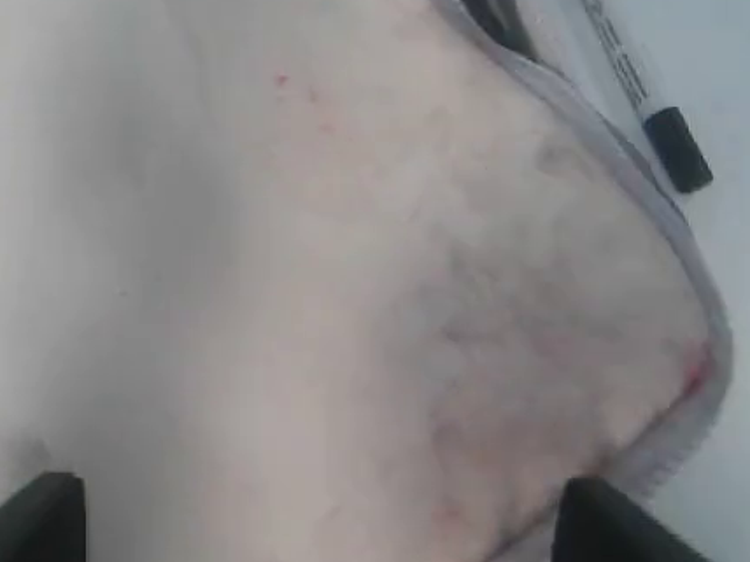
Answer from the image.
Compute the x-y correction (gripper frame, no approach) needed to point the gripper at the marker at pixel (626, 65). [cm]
Right 12 centimetres, up 4 centimetres.
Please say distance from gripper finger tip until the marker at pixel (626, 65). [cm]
Approximately 27 centimetres.
